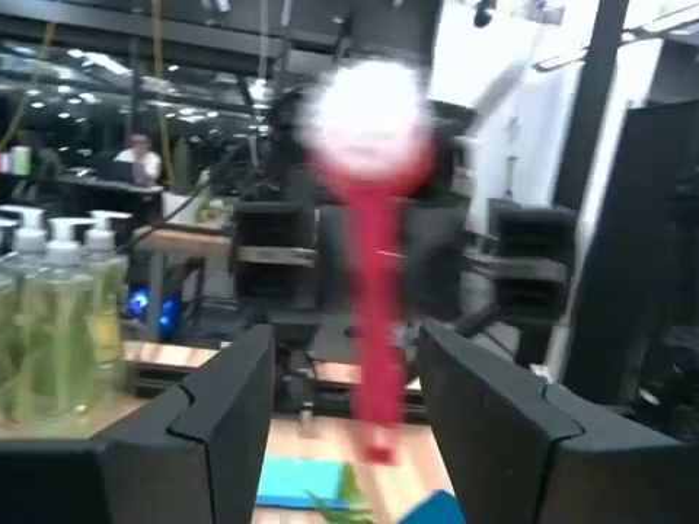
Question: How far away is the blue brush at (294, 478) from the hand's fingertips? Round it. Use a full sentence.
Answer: The Euclidean distance from the gripper fingertips to the blue brush at (294, 478) is 44 cm.

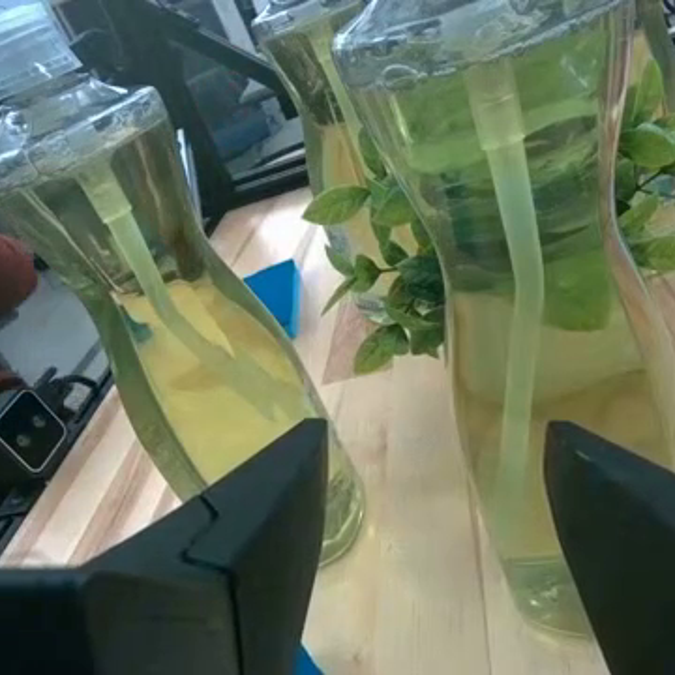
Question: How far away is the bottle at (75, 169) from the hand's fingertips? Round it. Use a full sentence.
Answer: The Euclidean distance from the gripper fingertips to the bottle at (75, 169) is 13 cm.

